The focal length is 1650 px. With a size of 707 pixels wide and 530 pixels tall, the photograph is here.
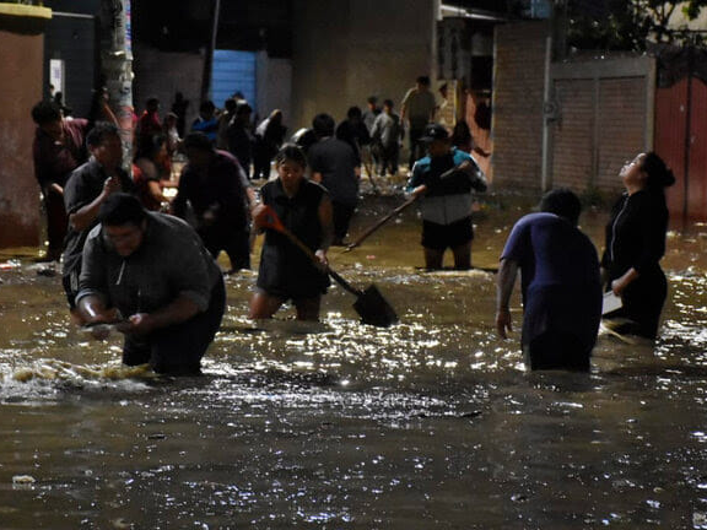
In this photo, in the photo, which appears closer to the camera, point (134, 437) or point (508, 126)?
point (134, 437)

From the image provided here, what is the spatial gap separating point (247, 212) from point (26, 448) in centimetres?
549

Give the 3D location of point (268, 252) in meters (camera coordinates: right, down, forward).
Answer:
(-0.57, -0.09, 11.06)

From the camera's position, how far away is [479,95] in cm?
3507

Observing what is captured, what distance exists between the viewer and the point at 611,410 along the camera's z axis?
27.5ft

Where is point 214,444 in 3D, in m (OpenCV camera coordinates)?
(-0.62, 0.80, 7.34)

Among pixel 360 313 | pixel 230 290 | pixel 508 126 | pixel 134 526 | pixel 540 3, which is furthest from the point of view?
pixel 540 3

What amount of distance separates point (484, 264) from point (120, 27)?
14.0ft

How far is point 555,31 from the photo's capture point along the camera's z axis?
3018 cm

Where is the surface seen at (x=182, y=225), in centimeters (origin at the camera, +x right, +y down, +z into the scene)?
(-87, -20, 836)

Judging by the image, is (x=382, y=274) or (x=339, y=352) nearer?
(x=339, y=352)

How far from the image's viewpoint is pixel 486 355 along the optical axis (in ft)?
34.0

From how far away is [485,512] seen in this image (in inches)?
243

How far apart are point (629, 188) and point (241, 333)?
110 inches

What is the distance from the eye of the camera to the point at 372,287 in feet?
38.1

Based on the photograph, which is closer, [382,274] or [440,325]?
[440,325]

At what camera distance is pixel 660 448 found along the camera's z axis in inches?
293

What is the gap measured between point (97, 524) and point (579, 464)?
7.28 ft

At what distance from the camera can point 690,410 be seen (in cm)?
848

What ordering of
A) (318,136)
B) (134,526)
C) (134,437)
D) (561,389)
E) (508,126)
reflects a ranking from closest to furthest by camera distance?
(134,526) < (134,437) < (561,389) < (318,136) < (508,126)

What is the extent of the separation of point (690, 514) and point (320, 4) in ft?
135

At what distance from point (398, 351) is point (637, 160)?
1.93 metres

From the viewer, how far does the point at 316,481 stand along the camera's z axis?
6.61m
